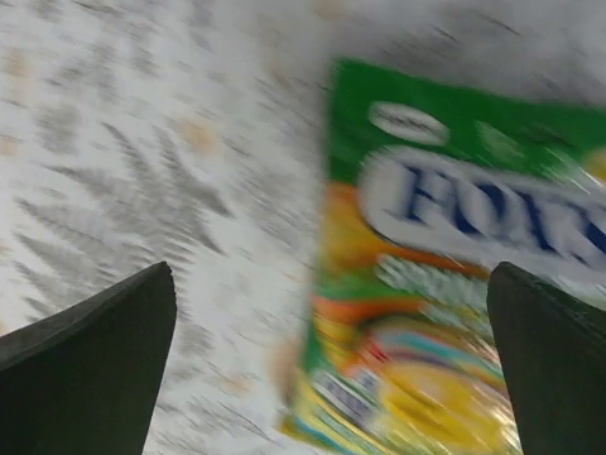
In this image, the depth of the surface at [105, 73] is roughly 24 cm.
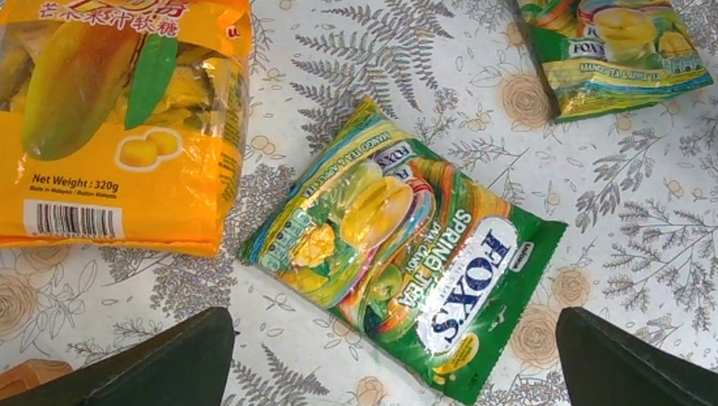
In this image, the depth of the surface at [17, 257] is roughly 34 cm.
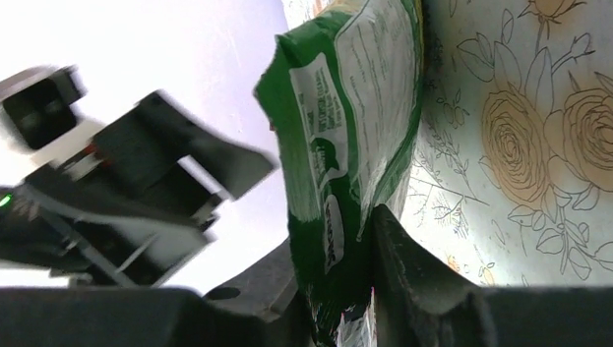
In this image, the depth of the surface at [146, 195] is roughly 31 cm.
